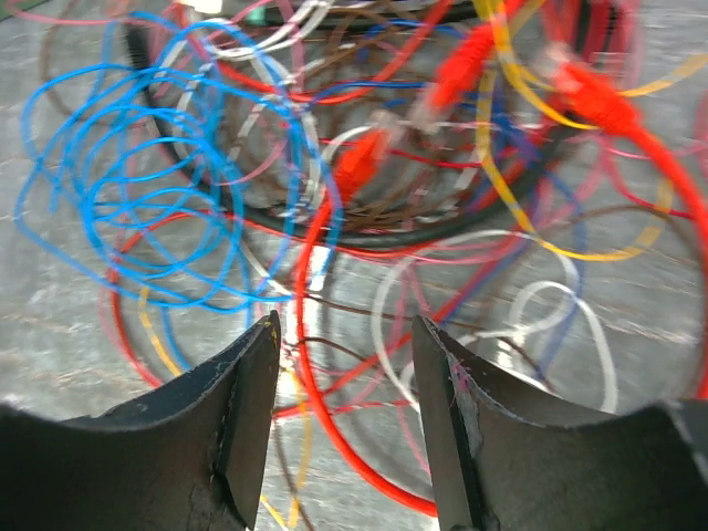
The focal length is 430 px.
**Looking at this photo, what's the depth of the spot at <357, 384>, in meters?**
Approx. 0.20 meters

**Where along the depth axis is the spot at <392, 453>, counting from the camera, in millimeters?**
Approx. 199 millimeters

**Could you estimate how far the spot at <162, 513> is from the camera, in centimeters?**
Approx. 6 centimeters

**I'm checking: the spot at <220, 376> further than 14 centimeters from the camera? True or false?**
False

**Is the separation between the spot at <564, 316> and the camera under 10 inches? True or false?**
True

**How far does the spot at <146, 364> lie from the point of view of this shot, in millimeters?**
Approx. 233 millimeters

